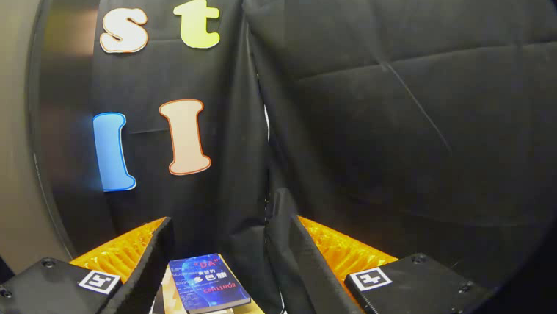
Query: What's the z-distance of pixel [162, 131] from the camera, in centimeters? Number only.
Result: 77.9
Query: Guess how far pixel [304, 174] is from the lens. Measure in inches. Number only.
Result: 29.8
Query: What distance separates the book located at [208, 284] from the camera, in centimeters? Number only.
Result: 56.5
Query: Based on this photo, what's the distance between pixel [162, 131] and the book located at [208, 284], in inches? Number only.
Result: 24.3
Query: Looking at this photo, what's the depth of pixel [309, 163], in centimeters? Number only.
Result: 73.4
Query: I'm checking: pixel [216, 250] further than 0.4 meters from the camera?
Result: yes
